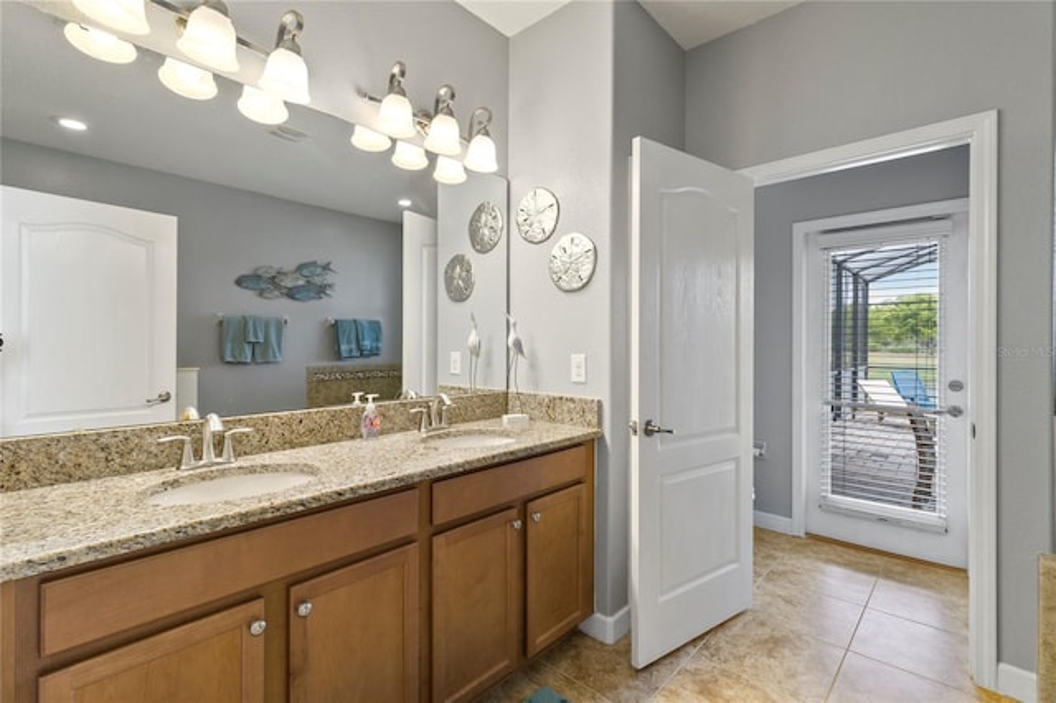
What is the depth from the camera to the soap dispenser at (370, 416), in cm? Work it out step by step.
Opposite edges: (371, 393), (370, 438)
Real size parallel to the image plane ≈ 17.5 cm
Apparent size = √((371 − 370)² + (438 − 393)²) = 45 px
Focal length ≈ 490 px
Depth = focal length × real size / apparent size = 490 × 17.5 / 45 = 190.6 cm
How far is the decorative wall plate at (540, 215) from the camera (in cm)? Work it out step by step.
Opposite edges: (537, 187), (537, 244)
Real size parallel to the image plane ≈ 28.3 cm
Apparent size = 244 − 187 = 57 px
Depth = focal length × real size / apparent size = 490 × 28.3 / 57 = 243.3 cm
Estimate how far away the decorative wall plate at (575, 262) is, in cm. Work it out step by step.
Opposite edges: (572, 232), (572, 292)
Real size parallel to the image plane ≈ 28.0 cm
Apparent size = 292 − 232 = 60 px
Depth = focal length × real size / apparent size = 490 × 28.0 / 60 = 228.7 cm
